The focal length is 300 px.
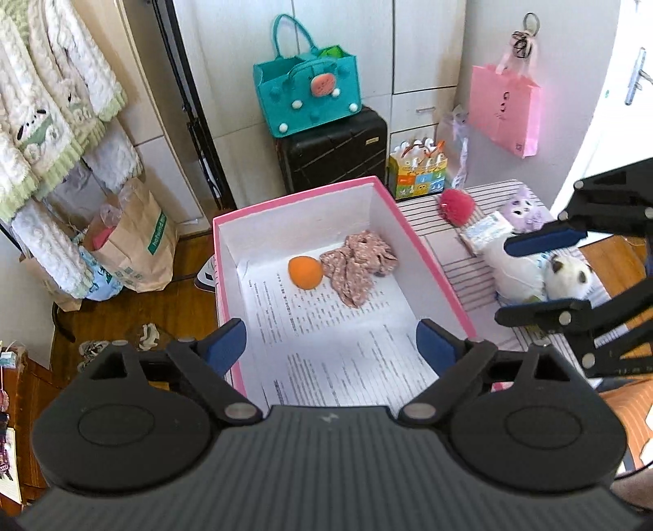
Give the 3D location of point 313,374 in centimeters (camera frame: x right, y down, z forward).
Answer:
(-1.7, 13.9, 32.5)

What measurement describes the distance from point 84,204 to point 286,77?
1.00 metres

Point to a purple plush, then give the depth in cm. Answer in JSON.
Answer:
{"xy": [524, 213], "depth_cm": 41.8}

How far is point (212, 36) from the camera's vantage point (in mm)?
679

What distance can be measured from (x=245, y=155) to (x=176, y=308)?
66.7 centimetres

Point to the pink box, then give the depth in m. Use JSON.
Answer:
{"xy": [429, 261], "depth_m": 0.292}

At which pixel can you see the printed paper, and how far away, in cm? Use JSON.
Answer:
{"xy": [326, 339], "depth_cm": 35.3}

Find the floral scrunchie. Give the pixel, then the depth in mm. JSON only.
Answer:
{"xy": [359, 261], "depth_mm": 350}

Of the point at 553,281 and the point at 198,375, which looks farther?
the point at 553,281

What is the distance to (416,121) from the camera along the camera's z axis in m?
1.20

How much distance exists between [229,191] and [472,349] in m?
1.15

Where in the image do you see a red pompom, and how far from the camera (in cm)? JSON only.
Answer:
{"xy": [456, 201], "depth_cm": 44.0}

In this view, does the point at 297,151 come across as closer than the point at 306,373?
No

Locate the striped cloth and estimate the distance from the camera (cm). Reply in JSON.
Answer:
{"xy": [424, 220], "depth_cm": 46.4}

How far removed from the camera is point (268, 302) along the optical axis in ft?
1.27

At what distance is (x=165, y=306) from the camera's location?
1.13 metres

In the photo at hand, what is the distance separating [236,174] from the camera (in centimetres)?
108.5

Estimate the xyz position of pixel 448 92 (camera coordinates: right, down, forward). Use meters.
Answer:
(0.524, -0.696, 1.130)

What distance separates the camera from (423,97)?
3.660 feet

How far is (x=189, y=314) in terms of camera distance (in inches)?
43.54

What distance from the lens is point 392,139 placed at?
1240 millimetres

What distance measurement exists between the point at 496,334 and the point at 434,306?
0.396 feet

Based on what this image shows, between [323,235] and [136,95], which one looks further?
[136,95]
